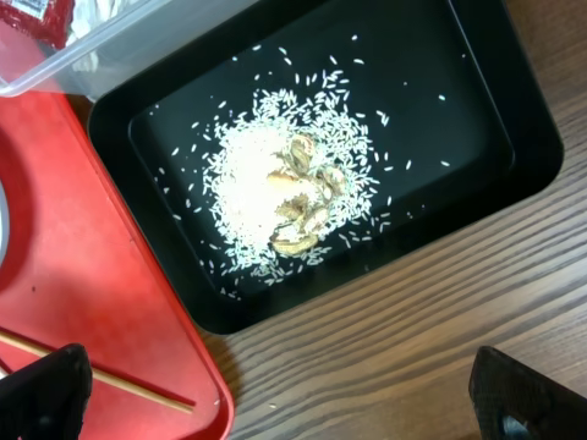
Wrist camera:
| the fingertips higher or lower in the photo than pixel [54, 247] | Lower. |
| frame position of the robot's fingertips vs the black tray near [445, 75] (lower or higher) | Lower. |
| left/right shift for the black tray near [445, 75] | 11.3 centimetres to the right. |
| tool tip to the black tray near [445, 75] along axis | 22.0 centimetres. |
